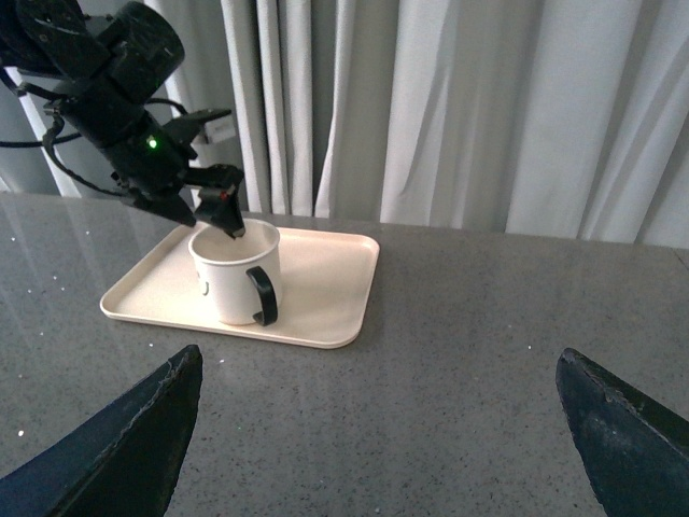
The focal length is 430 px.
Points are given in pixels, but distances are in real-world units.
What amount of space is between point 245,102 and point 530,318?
1.560 feet

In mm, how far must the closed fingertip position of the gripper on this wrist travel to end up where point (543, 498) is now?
294

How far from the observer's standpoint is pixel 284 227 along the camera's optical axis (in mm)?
677

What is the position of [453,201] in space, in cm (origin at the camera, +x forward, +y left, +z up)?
(64.6, -16.4, 9.3)

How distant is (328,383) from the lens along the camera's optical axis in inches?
16.00

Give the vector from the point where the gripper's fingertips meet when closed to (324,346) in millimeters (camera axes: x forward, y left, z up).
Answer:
(344, 29, -63)

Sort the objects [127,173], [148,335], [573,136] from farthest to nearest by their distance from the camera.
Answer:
[573,136]
[148,335]
[127,173]

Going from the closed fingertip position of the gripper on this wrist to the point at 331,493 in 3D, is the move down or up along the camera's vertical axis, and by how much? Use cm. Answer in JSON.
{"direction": "down", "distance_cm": 14.9}

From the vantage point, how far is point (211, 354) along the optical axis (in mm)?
440

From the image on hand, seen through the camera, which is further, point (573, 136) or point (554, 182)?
point (554, 182)

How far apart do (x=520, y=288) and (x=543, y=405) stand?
7.35 inches

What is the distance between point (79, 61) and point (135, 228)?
16.48 inches

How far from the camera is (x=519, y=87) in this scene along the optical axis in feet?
1.811

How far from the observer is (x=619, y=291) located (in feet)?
1.731

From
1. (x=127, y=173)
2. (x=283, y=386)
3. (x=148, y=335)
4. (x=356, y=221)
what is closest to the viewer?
(x=127, y=173)

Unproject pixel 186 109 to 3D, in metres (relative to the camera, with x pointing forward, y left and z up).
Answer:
(0.634, 0.235, 0.229)

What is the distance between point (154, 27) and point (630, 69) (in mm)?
505

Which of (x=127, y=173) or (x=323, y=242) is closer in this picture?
(x=127, y=173)

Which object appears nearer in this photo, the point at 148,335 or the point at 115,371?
the point at 115,371

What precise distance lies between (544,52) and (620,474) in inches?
21.71

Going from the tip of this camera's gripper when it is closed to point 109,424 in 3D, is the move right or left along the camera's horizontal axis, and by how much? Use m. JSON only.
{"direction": "left", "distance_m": 0.047}

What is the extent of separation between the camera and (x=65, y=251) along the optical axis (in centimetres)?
62.0

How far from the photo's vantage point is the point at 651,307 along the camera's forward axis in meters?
0.500

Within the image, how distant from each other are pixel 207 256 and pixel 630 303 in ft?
1.627

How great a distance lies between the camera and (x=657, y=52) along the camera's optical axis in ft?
1.551

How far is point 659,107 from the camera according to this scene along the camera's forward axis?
495 millimetres

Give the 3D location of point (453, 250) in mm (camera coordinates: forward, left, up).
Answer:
(616, -157, 19)
